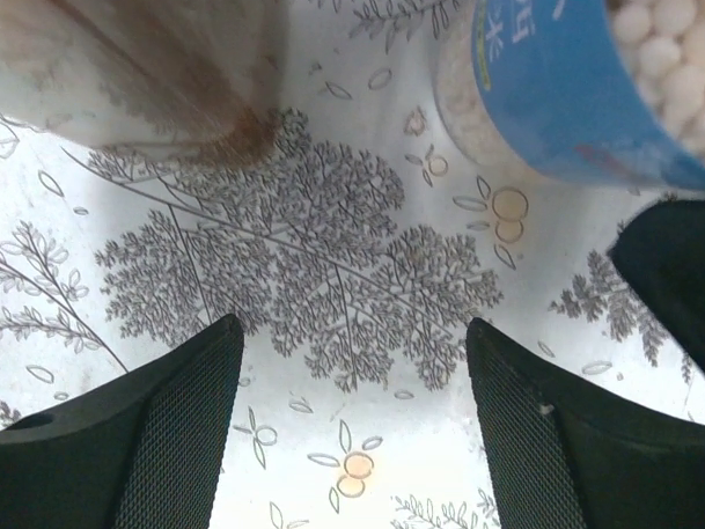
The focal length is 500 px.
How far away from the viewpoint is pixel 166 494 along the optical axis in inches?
3.59

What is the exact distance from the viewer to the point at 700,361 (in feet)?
0.233

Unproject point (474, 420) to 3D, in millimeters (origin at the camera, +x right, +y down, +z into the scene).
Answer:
(39, 51, 160)

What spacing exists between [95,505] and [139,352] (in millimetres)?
94

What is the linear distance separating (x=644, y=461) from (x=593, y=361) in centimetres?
10.8

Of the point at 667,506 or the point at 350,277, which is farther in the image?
the point at 350,277

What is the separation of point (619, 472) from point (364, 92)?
0.114 m

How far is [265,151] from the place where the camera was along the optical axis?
0.144 meters

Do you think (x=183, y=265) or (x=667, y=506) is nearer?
(x=667, y=506)

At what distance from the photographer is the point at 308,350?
15.5cm

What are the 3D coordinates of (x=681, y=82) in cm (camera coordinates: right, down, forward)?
(3.9, -2.1, 5.7)

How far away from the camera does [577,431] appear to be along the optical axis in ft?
0.246

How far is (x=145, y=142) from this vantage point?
5.66 inches

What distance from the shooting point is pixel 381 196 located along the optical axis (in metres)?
0.147

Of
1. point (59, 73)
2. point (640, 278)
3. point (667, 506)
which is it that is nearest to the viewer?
point (667, 506)

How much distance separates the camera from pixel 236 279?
151mm

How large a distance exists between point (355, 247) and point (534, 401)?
0.240ft
